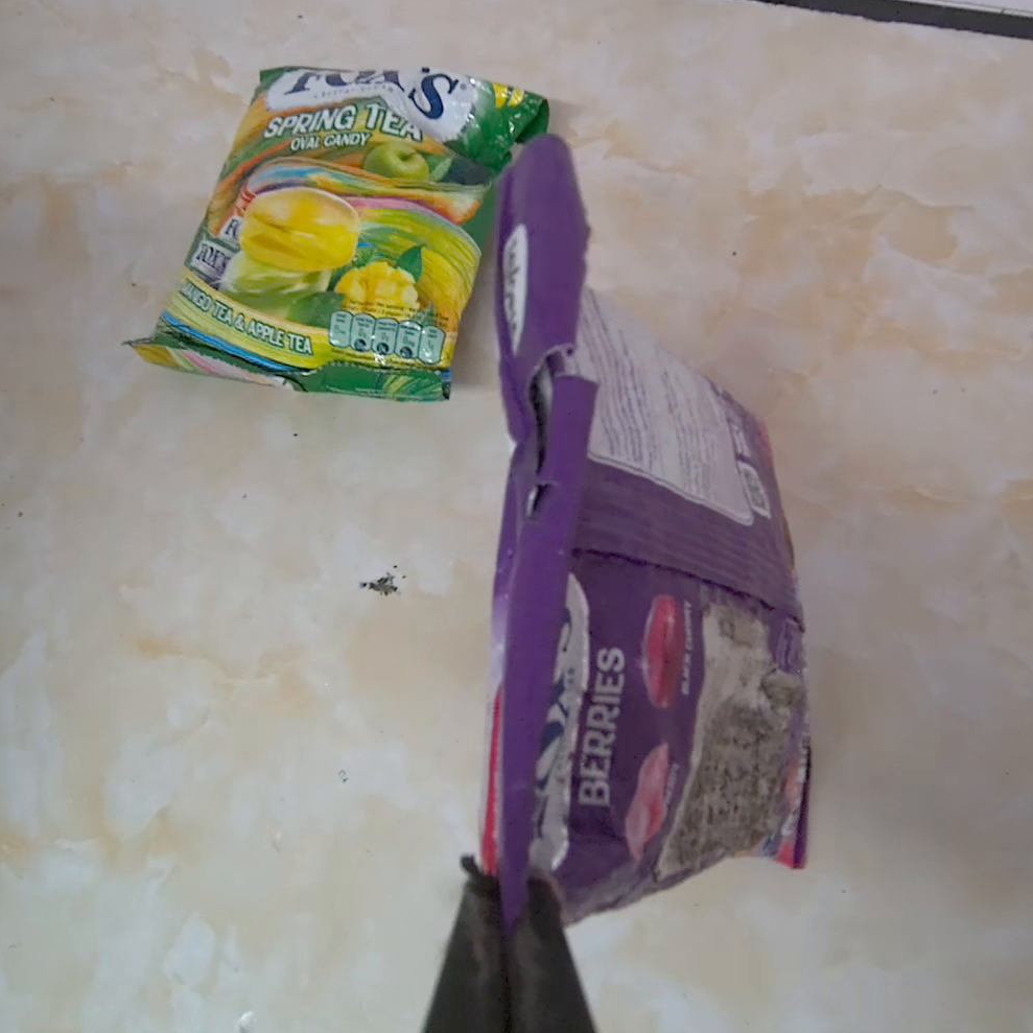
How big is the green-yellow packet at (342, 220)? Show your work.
Physical size: about 12.4 cm
Edges: (283, 382), (397, 71)
Apparent size = sqrt((397 - 283)^2 + (382 - 71)^2) = 331 px
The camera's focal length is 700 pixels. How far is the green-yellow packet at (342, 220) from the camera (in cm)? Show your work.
Distance = focal length * physical size / apparent size = 700 * 12.4 / 331 = 26.2 cm
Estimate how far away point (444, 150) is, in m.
0.263
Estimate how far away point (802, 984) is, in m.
0.190
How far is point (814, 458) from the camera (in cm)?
24.1
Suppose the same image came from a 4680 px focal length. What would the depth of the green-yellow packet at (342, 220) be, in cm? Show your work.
Distance = focal length * physical size / apparent size = 4680 * 12.4 / 331 = 175.3 cm
